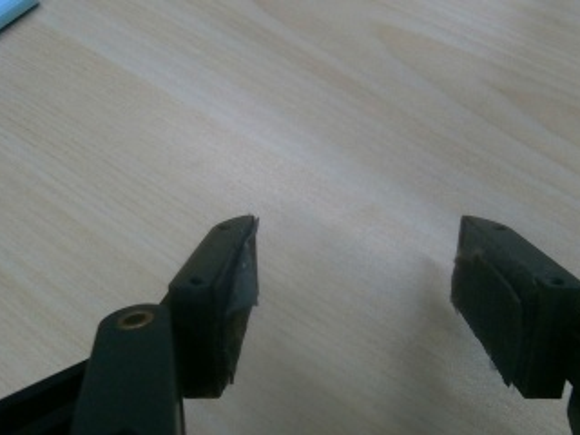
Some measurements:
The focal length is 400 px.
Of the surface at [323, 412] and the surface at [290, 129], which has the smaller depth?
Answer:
the surface at [323, 412]
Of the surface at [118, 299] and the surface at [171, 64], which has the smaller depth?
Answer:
the surface at [118, 299]
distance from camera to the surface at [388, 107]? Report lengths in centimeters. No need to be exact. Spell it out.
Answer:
fourteen centimetres
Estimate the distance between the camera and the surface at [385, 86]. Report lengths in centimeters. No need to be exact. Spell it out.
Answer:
fourteen centimetres
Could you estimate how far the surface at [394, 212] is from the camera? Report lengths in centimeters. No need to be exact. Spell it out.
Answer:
thirteen centimetres
